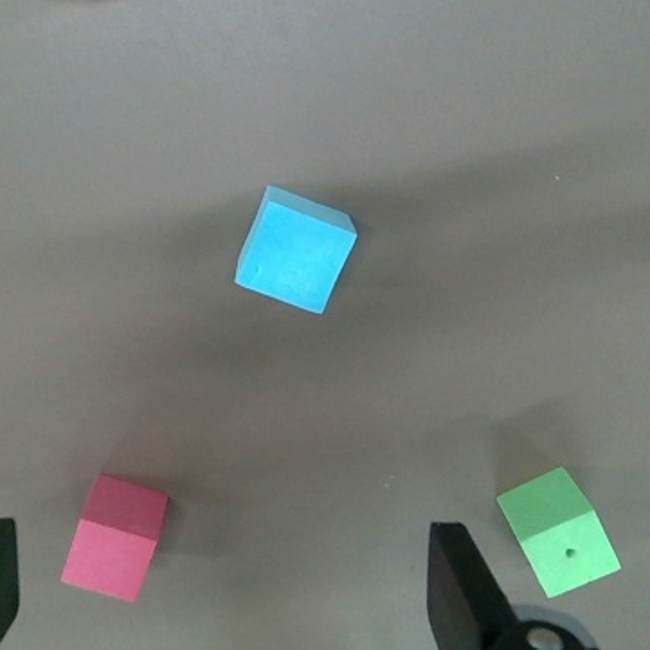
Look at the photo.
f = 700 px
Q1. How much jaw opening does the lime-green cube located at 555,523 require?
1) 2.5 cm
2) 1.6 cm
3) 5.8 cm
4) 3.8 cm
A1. 3

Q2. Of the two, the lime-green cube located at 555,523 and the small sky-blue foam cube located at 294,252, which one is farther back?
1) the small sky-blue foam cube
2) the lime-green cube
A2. 2

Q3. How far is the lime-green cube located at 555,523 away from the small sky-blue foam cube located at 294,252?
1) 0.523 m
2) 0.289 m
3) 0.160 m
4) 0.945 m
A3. 2

